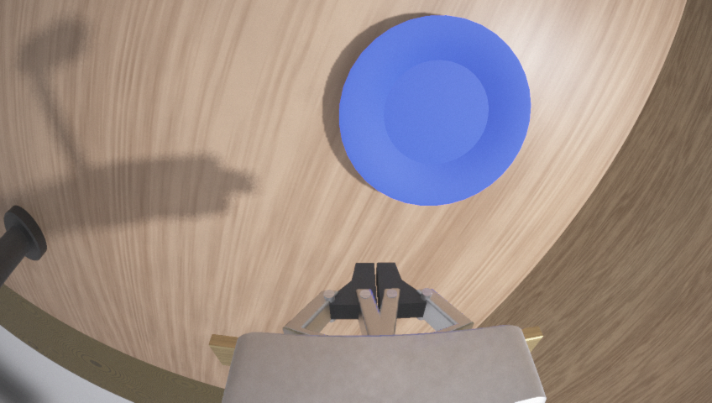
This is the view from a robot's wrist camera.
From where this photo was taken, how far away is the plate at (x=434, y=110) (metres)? 0.227 metres.
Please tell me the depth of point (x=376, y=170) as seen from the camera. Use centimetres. 24.3 centimetres.
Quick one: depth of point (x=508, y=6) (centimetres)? 18.5 centimetres.
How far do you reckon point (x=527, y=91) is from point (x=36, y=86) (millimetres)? 465 millimetres.
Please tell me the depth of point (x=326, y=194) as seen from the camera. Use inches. 10.6 inches.
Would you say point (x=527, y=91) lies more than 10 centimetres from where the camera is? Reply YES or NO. YES.
